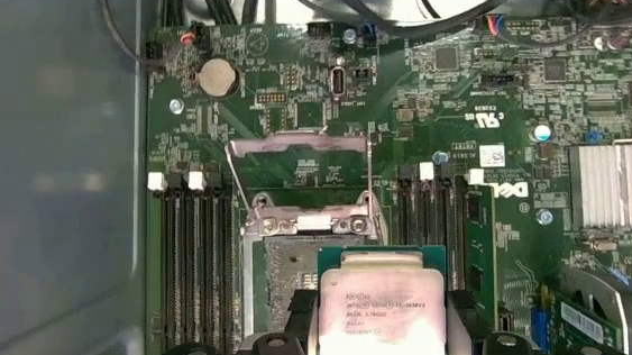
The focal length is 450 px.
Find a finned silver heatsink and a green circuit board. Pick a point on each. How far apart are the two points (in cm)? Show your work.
Finned silver heatsink: at (620, 182), depth ~ 22.2 cm
Green circuit board: at (465, 98), depth ~ 23.8 cm
Offset in the image plane ~ 8.6 cm
Depth offset = 23.8 - 22.2 = 1.6 cm
Total distance = sqrt(offset in the image plane**2 + depth offset**2) = sqrt(8.6**2 + 1.6**2) = 8.7 cm
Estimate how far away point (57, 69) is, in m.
0.171
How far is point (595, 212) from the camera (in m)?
0.222
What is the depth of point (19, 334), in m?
0.152
